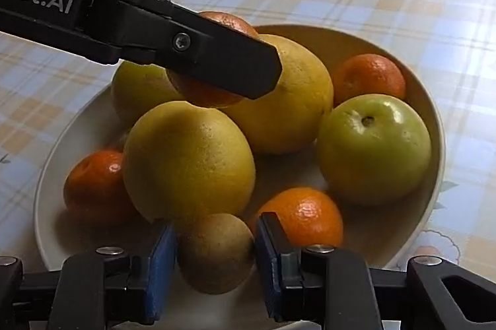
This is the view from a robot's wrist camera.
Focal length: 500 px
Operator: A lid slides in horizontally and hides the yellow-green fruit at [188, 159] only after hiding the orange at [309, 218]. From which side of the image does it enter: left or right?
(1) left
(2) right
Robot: 2
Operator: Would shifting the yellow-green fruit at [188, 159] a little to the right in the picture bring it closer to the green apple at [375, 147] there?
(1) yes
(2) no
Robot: 1
